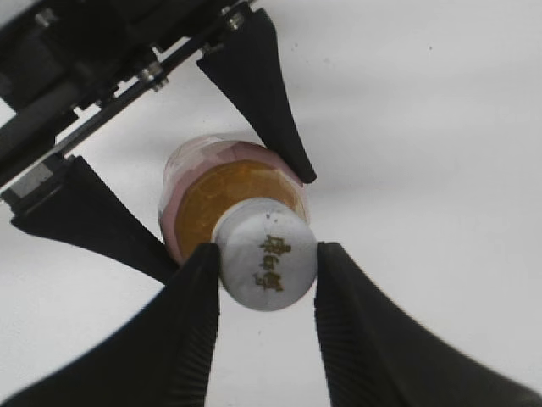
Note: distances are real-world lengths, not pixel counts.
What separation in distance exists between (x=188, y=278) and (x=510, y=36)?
0.387m

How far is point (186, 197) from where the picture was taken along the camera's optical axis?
157 mm

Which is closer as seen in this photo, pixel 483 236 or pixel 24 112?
pixel 24 112

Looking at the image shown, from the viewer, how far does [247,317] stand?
35.1cm

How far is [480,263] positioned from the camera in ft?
1.291

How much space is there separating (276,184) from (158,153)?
18.4 cm

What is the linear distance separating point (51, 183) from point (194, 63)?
20.0 cm

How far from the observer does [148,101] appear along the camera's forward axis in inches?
12.36

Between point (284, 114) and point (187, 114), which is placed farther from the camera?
point (187, 114)

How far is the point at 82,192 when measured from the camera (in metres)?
0.141

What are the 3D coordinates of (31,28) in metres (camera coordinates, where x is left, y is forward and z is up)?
(0.065, 0.113, 0.043)

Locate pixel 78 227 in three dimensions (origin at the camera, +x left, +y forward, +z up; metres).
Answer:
(0.067, 0.144, -0.014)

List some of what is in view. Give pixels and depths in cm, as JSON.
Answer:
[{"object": "cap", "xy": [267, 265], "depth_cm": 11.6}]

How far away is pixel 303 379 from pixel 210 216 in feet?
0.890

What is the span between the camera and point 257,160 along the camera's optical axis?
0.547ft

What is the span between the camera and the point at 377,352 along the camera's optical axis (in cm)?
6.9

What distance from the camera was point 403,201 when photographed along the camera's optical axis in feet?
1.210
